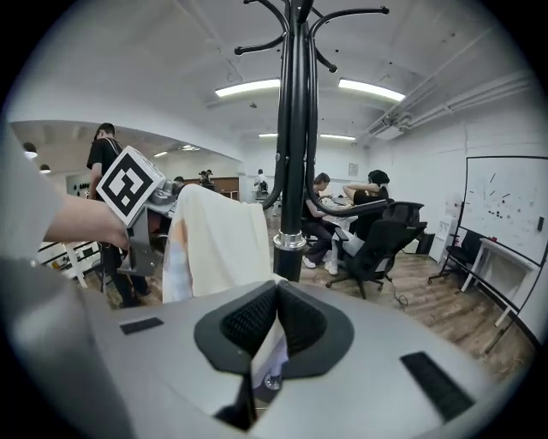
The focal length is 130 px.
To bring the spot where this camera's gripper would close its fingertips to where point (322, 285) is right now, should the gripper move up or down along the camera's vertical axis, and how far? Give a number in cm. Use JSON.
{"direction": "down", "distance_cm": 70.9}

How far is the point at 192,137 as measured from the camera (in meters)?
2.619

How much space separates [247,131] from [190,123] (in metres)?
2.530

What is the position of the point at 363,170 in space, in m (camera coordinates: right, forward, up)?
(3.625, 4.810, 2.048)

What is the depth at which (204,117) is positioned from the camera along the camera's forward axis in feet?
9.207

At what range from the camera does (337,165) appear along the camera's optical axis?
16.221 ft

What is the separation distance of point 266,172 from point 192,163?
348.4cm

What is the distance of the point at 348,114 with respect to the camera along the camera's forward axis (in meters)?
3.026

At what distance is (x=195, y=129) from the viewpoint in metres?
2.657

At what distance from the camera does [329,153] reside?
15.788 ft

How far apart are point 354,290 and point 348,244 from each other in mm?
561

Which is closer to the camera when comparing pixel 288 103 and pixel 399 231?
pixel 288 103

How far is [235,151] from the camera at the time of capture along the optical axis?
15.142 feet

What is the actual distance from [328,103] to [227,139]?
345.2cm

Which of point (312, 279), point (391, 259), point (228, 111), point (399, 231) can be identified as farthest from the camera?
point (228, 111)

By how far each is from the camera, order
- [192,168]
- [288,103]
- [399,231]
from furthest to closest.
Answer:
[192,168] → [399,231] → [288,103]

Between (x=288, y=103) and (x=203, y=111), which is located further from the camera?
(x=203, y=111)

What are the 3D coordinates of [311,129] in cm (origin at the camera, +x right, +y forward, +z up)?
(4.3, 15.1, 11.8)

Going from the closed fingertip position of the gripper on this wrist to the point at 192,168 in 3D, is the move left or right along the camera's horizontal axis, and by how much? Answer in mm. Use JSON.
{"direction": "left", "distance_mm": 3960}

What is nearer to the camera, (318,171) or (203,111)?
(203,111)

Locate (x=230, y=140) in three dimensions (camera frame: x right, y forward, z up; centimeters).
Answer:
(-178.3, 420.3, 286.8)

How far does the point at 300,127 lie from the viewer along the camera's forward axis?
0.489ft

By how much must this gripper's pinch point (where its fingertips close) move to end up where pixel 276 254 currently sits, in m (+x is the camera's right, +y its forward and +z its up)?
(0.004, 0.086, -0.002)

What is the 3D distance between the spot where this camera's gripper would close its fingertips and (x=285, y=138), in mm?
166

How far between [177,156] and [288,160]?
7233 mm

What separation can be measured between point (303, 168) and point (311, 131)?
5.2 cm

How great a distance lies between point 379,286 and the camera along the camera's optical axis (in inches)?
45.69
